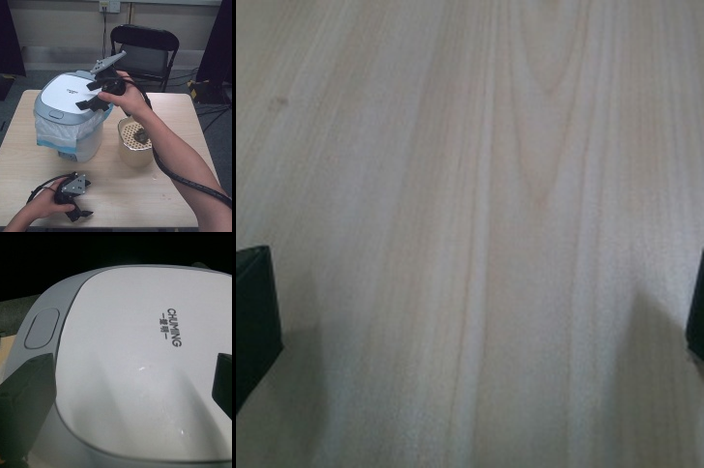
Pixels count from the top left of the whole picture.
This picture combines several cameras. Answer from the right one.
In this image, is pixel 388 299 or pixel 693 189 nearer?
pixel 388 299

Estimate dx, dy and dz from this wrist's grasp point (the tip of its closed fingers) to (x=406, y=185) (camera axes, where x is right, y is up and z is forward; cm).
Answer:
(-1.9, 2.1, 0.1)

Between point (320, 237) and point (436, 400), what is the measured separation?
49 mm

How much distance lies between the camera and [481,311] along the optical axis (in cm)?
10.0

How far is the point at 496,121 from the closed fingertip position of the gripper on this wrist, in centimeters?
4.4

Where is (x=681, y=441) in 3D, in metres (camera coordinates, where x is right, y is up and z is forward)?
(0.044, -0.043, 0.090)

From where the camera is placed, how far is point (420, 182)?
116mm

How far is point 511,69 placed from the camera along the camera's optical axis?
139 mm

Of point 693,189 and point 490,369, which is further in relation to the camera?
point 693,189

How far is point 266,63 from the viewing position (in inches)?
5.24

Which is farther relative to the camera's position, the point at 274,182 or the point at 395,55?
the point at 395,55

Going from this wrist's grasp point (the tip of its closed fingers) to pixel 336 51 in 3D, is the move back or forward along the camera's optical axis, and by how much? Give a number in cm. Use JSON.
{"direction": "forward", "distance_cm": 2.4}

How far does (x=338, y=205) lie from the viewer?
11.0cm

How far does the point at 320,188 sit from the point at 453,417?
68mm

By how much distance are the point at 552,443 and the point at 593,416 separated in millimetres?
11

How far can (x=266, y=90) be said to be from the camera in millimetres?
128

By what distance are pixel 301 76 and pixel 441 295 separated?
8.6 centimetres

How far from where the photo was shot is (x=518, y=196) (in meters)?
0.116

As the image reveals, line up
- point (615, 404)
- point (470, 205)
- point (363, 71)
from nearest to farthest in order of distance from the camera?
point (615, 404)
point (470, 205)
point (363, 71)

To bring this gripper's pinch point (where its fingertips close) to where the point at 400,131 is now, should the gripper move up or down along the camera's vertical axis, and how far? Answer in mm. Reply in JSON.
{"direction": "up", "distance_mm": 38}

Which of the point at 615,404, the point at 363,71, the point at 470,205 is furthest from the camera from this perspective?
the point at 363,71

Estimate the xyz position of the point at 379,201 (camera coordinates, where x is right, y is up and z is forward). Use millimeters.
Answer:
(-24, 9, 112)

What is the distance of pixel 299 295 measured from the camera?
0.098 m

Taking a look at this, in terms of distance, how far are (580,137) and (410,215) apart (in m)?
0.056

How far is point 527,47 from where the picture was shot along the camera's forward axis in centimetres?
14.4

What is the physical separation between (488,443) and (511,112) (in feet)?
0.300

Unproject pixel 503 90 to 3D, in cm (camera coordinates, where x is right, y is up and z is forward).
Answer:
(1.1, 4.5, 13.4)
